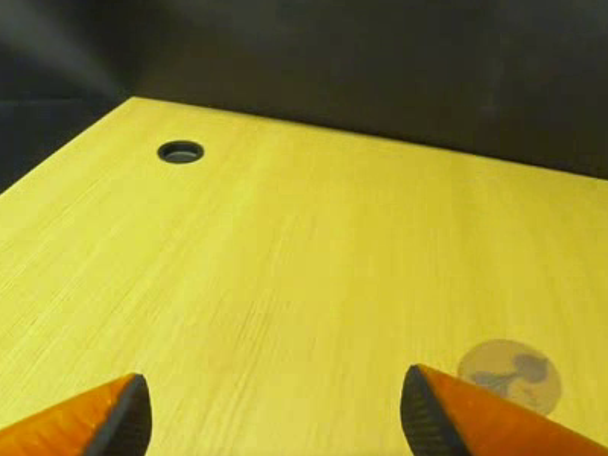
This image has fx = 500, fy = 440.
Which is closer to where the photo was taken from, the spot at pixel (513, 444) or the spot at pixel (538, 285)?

the spot at pixel (513, 444)

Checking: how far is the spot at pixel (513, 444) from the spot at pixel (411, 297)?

0.318 metres

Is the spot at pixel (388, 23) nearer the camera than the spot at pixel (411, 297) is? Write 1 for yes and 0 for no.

0

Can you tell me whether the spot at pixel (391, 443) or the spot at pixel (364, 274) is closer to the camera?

the spot at pixel (391, 443)

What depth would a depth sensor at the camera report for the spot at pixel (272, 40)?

0.557 metres

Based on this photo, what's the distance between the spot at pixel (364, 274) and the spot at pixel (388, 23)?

0.337 metres

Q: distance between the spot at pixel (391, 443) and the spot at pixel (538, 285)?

0.246 metres

